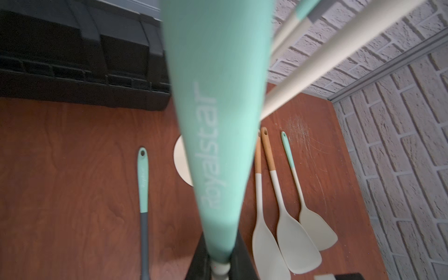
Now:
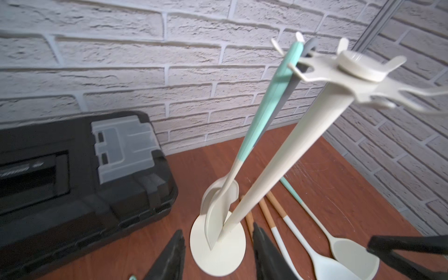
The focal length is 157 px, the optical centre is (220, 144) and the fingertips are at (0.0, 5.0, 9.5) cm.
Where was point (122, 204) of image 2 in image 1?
[117, 48]
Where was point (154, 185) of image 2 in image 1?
[159, 45]
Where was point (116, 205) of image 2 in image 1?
[109, 43]
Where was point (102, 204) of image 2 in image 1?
[91, 27]
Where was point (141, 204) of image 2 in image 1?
[138, 67]
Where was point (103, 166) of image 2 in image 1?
out of view
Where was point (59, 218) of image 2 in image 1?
[32, 8]
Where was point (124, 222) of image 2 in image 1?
[114, 78]
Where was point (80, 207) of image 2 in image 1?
[62, 9]
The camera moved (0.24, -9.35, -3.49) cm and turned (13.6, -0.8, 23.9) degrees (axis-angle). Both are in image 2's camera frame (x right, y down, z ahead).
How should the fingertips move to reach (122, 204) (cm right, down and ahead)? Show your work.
Same point in image 1: (117, 48)
Lens distortion: small, but non-square pixels can throw off triangulation
Estimated depth ≈ 24.7 cm
Right of the camera ≈ -15.4 cm
Down from the camera ≈ 8.8 cm
From the fingertips = (right, down, depth) − fingertips = (-15.4, 8.8, 24.7) − (0.0, 5.0, 9.5) = (-15.4, 3.8, 15.2) cm
Would closing now pinch that exact spot? no
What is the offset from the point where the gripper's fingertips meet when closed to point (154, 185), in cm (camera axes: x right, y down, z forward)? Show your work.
Same point in image 1: (159, 45)
Lens distortion: small, but non-square pixels can throw off triangulation
Estimated depth ≈ 26.2 cm
Right of the camera ≈ -11.1 cm
Down from the camera ≈ 6.4 cm
From the fingertips = (right, down, depth) − fingertips = (-11.1, 6.4, 26.2) − (0.0, 5.0, 9.5) = (-11.1, 1.4, 16.7) cm
Would closing now pinch that exact spot? no
